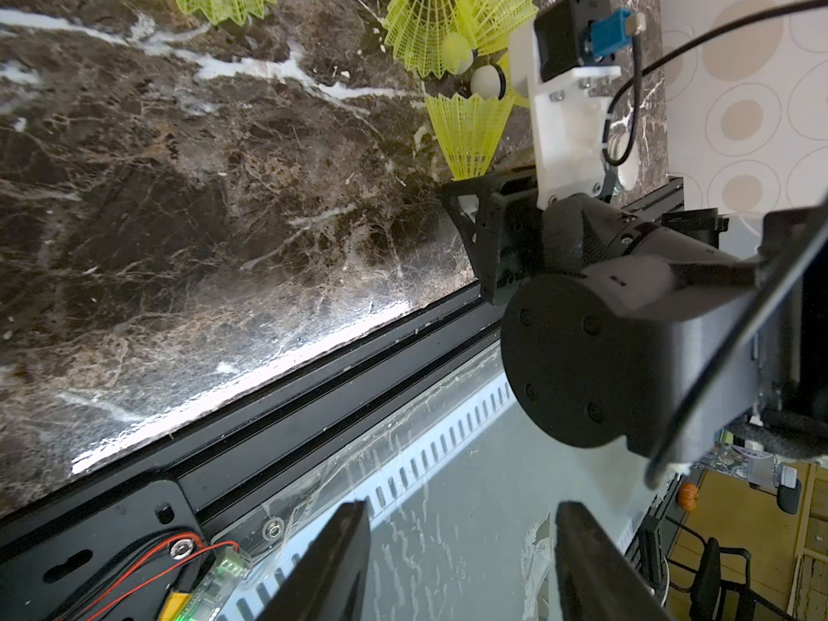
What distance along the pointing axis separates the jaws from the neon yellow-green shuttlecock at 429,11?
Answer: About 25.6 cm.
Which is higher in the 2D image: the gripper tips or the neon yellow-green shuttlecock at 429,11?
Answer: The neon yellow-green shuttlecock at 429,11.
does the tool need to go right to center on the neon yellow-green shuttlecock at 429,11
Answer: No.
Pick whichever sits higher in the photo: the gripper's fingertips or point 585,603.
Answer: The gripper's fingertips.
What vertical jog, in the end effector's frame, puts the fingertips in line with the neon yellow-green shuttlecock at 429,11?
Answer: 13.9 cm up.
